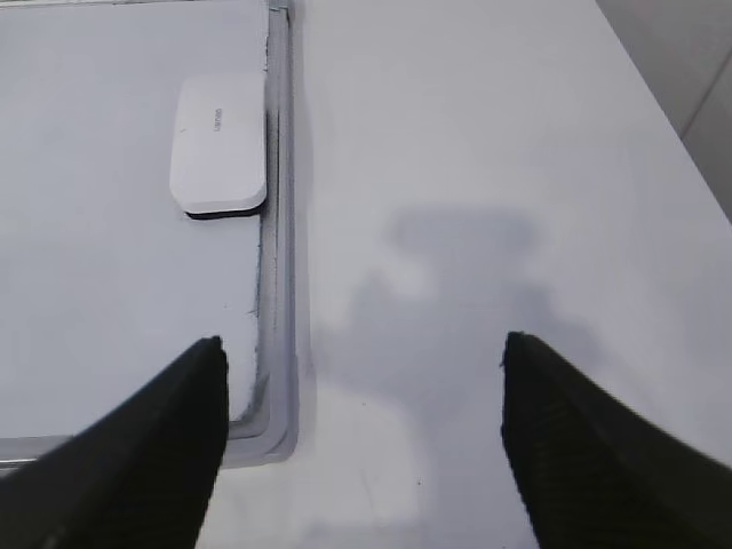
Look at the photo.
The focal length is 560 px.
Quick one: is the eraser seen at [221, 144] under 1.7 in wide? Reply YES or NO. NO.
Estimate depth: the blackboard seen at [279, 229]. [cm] ~37.3 cm.
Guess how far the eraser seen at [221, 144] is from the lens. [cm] ~37.7 cm.
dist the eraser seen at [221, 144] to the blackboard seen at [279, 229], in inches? ~2.7 in.
